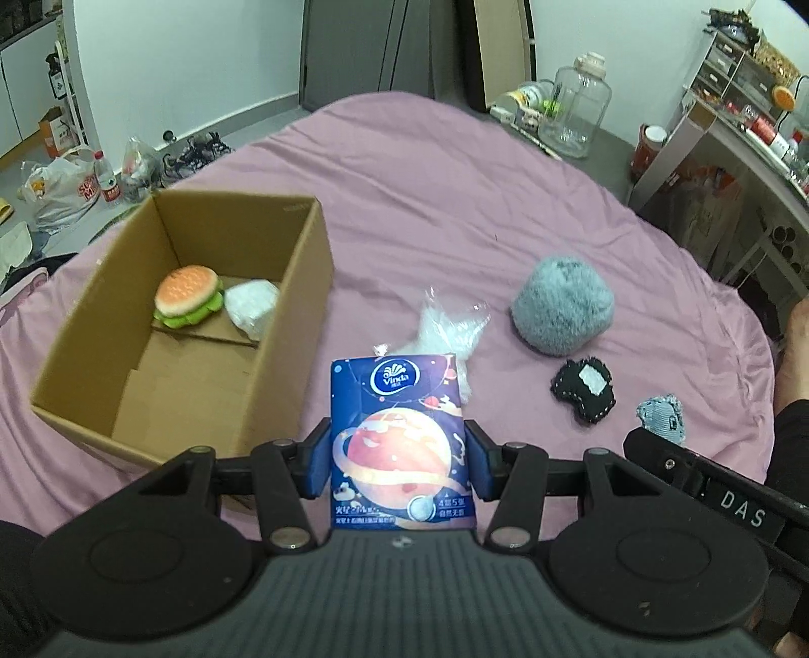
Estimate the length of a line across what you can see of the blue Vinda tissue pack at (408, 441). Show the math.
Physical size ≈ 4.3 cm
Edges: (333, 444), (464, 440)
Apparent size = √((464 - 333)² + (444 - 440)²) = 131 px
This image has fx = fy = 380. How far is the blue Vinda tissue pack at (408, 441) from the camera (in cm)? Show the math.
Distance = focal length × physical size / apparent size = 380 × 4.3 / 131 = 12.5 cm
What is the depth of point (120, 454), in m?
0.148
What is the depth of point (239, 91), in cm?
117.3
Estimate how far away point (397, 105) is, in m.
0.553
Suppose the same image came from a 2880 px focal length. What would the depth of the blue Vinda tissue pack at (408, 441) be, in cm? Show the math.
Distance = focal length × physical size / apparent size = 2880 × 4.3 / 131 = 94.5 cm
